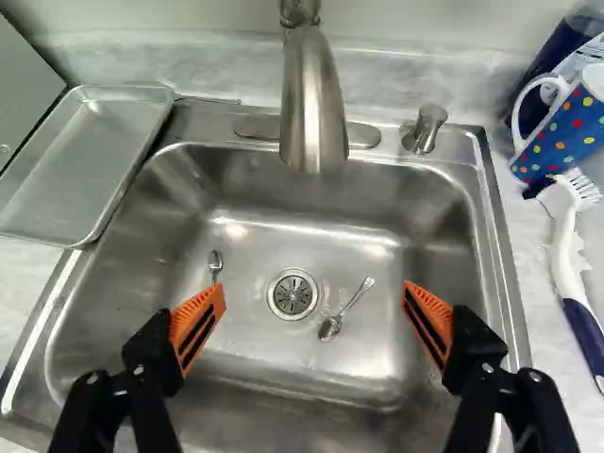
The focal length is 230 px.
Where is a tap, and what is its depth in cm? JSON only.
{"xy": [313, 103], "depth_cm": 14.7}
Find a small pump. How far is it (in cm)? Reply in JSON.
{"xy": [427, 130], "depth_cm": 34.1}
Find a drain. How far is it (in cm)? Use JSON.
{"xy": [292, 293], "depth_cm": 50.9}
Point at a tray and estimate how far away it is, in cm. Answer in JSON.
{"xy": [84, 166], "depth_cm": 38.1}
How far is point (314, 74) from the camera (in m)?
0.15
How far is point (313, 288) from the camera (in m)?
0.51
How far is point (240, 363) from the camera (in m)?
0.45
